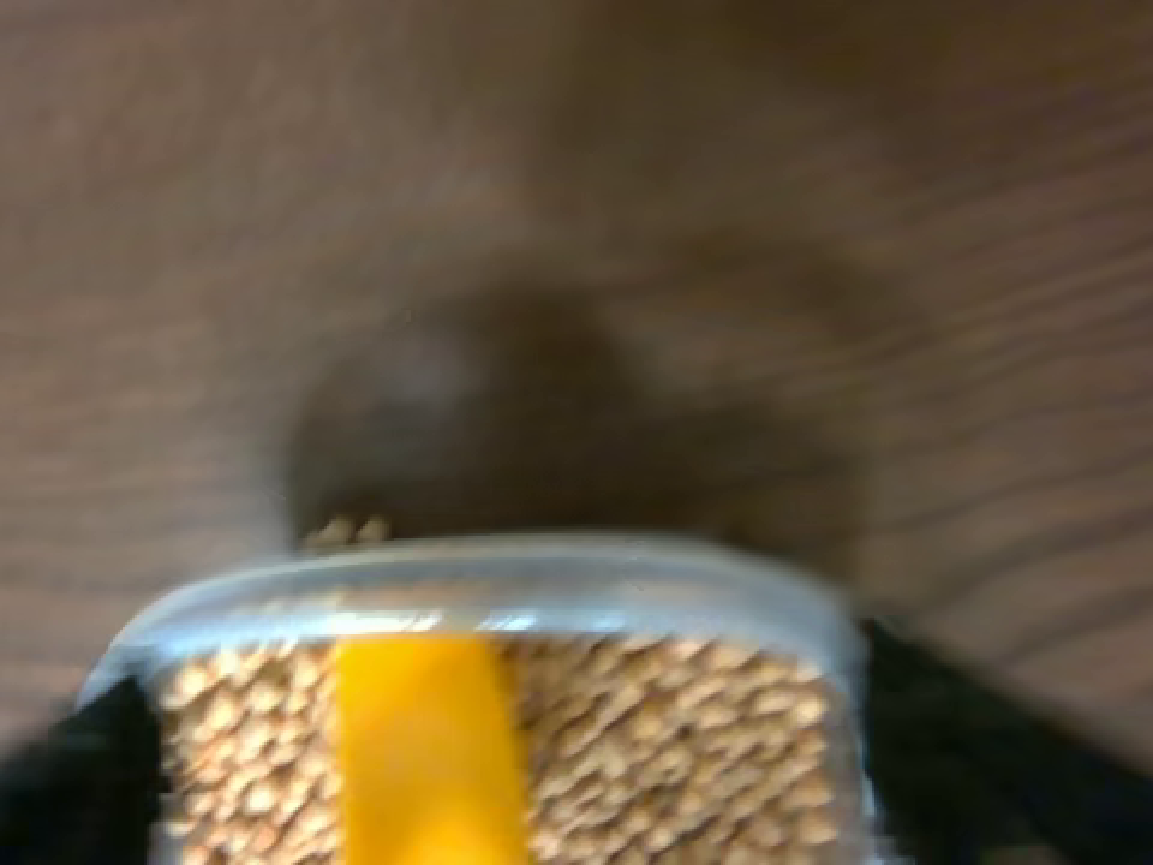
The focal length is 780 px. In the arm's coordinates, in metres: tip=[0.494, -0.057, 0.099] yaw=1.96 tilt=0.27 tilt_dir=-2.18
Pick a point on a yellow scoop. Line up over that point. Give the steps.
Yellow scoop: pixel (428, 743)
Going straight down, the gripper lands at: (515, 592)
Error right in the picture ≈ -0.014 m
Error up in the picture ≈ -0.029 m
Picture right, in the arm's axes = (cos(yaw), sin(yaw)) = (cos(1.96), sin(1.96)) = (-0.379, 0.925)
Picture up, in the arm's axes = (-sin(yaw), cos(yaw)) = (-0.925, -0.379)
Move = error right * picture right + error up * picture up = -0.014 * (-0.379, 0.925) + (-0.029) * (-0.925, -0.379) = (0.032, -0.002) m
New position = tip + move = (0.494, -0.057) + (0.032, -0.002) = (0.526, -0.059) m
Distance to move = sqrt(0.032^2 + (-0.002)^2) = 0.032 m
Lined up before the move (within 0.02 m)? 0.032 >= 0.02, so no
